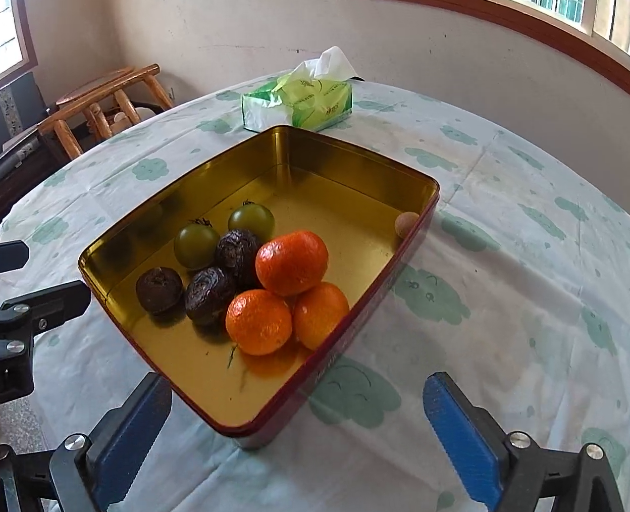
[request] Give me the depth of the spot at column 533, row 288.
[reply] 22.7cm.
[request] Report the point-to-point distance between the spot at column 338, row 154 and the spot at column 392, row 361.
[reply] 19.2cm.
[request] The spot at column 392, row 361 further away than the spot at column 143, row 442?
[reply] Yes.
